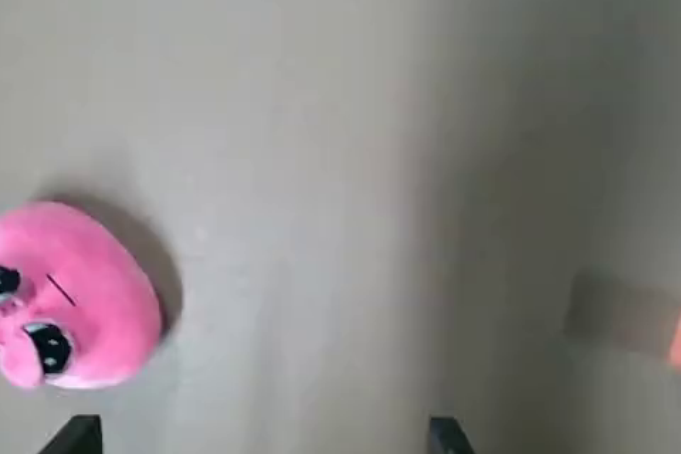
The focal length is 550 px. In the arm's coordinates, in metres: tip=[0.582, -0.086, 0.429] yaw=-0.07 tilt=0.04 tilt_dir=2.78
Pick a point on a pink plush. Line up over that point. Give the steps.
Pink plush: pixel (56, 312)
Where the gripper would land: (311, 246)
Error right in the image ≈ -0.211 m
Error up in the image ≈ -0.039 m
Image right, in the arm's axes = (cos(yaw), sin(yaw)) = (cos(-0.07), sin(-0.07)) = (0.998, -0.070)
Image up, in the arm's axes = (-sin(yaw), cos(yaw)) = (0.070, 0.998)
Move = error right × image right + error up × image up = -0.211 × (0.998, -0.070) + (-0.039) × (0.070, 0.998) = (-0.213, -0.024) m
Goal = tip + move = (0.582, -0.086) + (-0.213, -0.024) = (0.369, -0.110) m
Distance to move = √((-0.213)² + (-0.024)²) = 0.214 m
Lined up before the move (within 0.02 m)? 0.214 ≥ 0.02, so no
